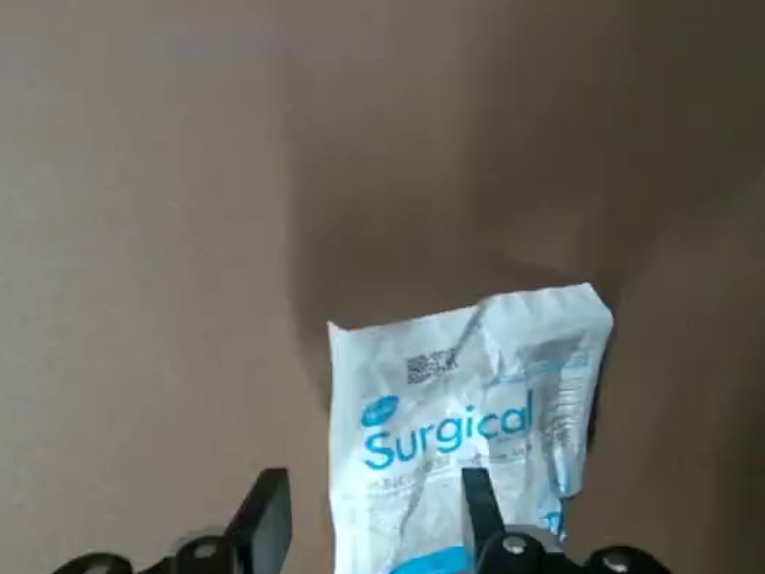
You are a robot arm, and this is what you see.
The fingertips would come level with the white packet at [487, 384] after a forward move of 3.3 cm.
The fingertips would come level with the QR code after a forward move of 2.6 cm.
The left-right offset of the QR code with respect to the end effector is 1.4 cm right.
To grasp the white packet, the jaws have to slide right.
